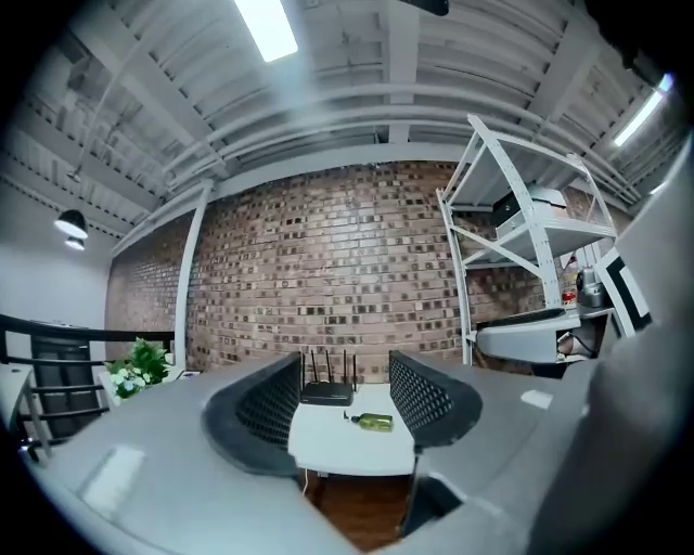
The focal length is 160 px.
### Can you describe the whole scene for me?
The gripper's dark, textured fingers frame a white table with a green bottle lying on its side and a black router with upright antennas. Behind it is a brick wall, with white metal shelves on the right and a plant with pale flowers on the left. Pipes and bright lights run along the white ceiling.

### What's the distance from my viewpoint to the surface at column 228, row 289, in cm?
113.1

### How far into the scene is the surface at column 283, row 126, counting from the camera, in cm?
95.8

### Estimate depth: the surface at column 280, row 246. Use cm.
113.7

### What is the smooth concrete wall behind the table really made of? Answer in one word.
Brick

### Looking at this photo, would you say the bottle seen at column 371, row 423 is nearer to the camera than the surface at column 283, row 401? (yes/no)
no

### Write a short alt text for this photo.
A wide-angle gripper view of a white table holding a green bottle and a black router, in front of a brick wall.

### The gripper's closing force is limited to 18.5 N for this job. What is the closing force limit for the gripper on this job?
The gripper's closing force is limited to 18.5 N.

